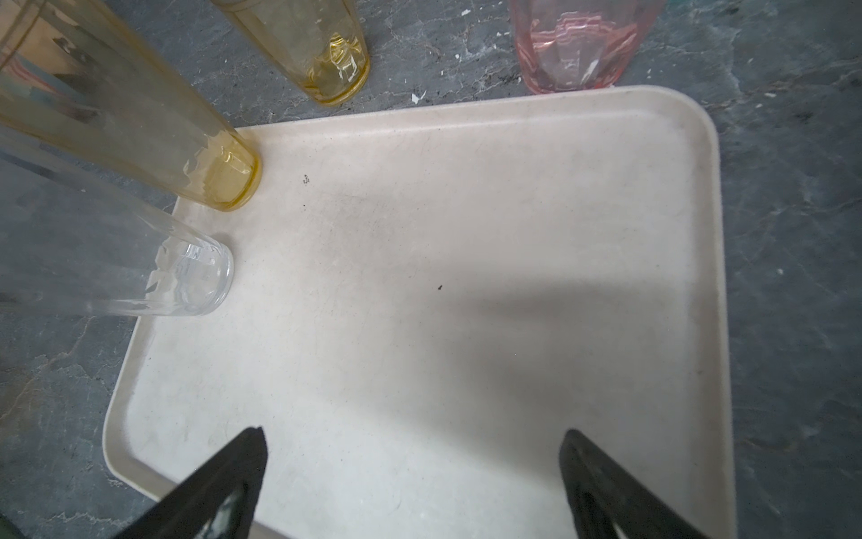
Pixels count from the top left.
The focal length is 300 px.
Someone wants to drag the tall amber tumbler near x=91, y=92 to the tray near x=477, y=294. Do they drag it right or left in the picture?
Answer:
right
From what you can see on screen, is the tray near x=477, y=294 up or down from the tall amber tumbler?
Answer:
down
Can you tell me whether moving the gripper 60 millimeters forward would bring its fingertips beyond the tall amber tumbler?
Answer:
no
